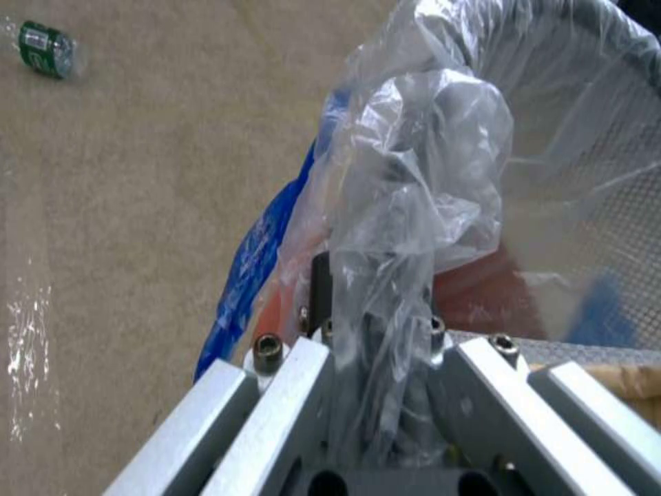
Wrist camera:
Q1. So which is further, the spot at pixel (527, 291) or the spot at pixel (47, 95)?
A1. The spot at pixel (47, 95)

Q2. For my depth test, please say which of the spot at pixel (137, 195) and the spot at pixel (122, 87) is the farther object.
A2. The spot at pixel (122, 87)

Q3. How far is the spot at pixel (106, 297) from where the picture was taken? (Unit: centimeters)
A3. About 44.5 centimetres

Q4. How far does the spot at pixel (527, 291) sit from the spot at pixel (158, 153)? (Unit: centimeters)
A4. About 61.2 centimetres

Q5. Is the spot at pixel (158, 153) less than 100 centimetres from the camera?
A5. Yes

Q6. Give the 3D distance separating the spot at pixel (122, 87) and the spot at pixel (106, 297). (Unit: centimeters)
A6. About 38.8 centimetres

